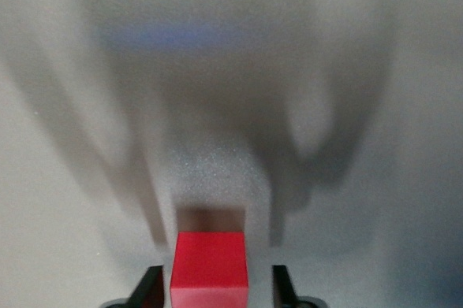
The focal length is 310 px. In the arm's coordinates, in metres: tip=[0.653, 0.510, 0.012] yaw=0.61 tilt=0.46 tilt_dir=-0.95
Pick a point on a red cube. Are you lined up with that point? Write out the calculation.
Red cube: at (208, 288)
Going straight down, the gripper lands at: (217, 279)
Gap right in the picture ~ -0.003 m
Gap up in the picture ~ 0.024 m, ignoring height (the point only appears below the landing spot because of the viewpoint)
Picture right, in the arm's axes = (cos(yaw), sin(yaw)) = (cos(0.61), sin(0.61)) = (0.820, 0.573)
Picture up, in the arm's axes = (-sin(yaw), cos(yaw)) = (-0.573, 0.820)
Move = gap right * picture right + gap up * picture up = -0.003 * (0.820, 0.573) + 0.024 * (-0.573, 0.820) = (-0.016, 0.018) m
Goal = tip + move = (0.653, 0.510) + (-0.016, 0.018) = (0.637, 0.528) m
Distance to move = sqrt((-0.016)**2 + 0.018**2) = 0.024 m
Lined up (within 0.02 m)? 0.024 >= 0.02, so no
